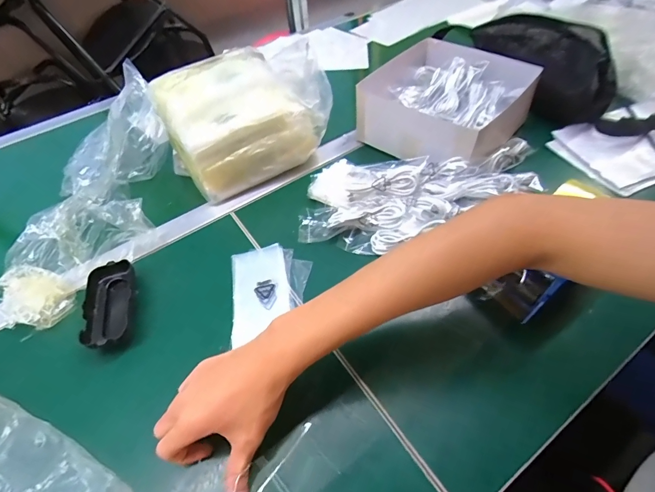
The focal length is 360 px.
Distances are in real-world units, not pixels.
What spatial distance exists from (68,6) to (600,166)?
1.738 m

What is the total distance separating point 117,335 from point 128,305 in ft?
0.131

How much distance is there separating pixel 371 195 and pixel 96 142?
47.7cm

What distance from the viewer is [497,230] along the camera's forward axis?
0.288m

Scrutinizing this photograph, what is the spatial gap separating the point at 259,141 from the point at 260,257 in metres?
0.168

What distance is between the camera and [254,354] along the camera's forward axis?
31.3cm

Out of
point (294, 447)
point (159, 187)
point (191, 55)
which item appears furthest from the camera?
point (191, 55)

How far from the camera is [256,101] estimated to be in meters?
0.503

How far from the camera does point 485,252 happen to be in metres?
0.290

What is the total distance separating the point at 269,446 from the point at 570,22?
0.816 m

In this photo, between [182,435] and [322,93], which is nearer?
[182,435]

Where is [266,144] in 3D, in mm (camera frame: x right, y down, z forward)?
(-87, -145, 518)

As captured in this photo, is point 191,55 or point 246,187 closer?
point 246,187

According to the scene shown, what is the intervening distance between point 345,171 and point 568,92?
387 mm

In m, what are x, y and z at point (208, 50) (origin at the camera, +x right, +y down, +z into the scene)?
(-0.446, -0.732, 1.362)

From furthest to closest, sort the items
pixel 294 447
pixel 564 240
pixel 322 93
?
pixel 322 93
pixel 294 447
pixel 564 240

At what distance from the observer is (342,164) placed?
1.819 ft

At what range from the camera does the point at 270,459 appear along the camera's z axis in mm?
323

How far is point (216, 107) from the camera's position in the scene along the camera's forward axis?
1.672 feet

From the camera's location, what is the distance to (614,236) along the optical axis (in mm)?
264

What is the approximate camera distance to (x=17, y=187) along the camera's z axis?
1.627 m

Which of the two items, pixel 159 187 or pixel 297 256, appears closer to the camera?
pixel 297 256

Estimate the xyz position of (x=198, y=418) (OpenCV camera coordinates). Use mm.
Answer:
(-106, 141, 298)
